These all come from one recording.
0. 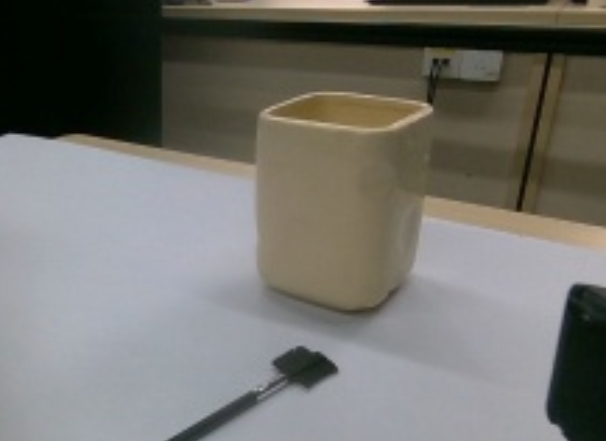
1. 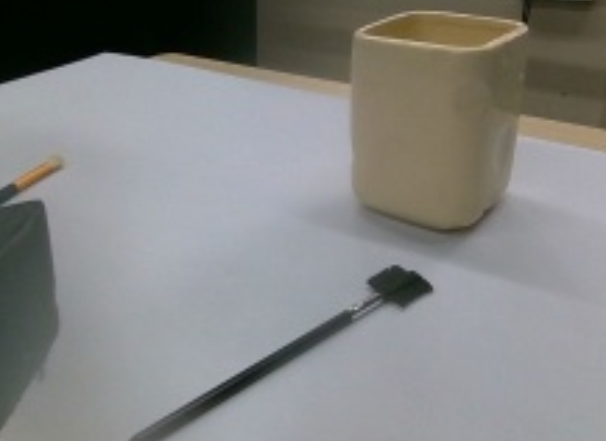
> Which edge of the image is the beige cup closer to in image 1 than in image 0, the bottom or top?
Top.
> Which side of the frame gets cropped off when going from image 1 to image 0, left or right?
Left.
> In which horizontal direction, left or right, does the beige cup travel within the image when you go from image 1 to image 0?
Left.
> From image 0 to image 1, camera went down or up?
Down.
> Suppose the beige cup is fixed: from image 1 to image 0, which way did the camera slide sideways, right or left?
Right.
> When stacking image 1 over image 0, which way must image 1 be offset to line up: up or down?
Down.
